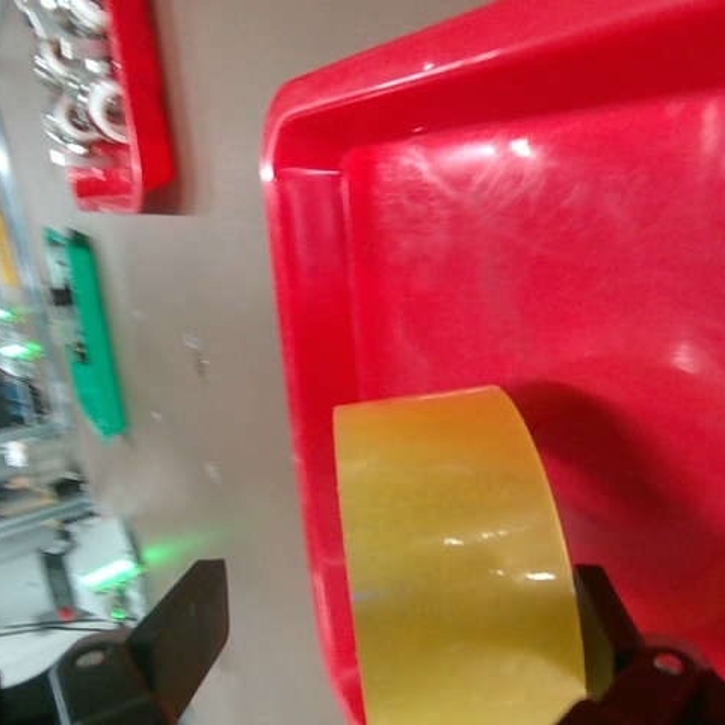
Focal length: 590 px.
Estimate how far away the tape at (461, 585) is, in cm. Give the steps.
Physical span ≈ 4.9 cm
Edges: (349, 576), (565, 550)
Span in the image = √((565 − 349)² + (576 − 550)²) = 218 px
Depth = focal length × physical span / span in the image = 590 × 4.9 / 218 = 13.3 cm
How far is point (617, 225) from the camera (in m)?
0.160
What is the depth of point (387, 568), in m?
0.129
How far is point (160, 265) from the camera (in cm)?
54.8
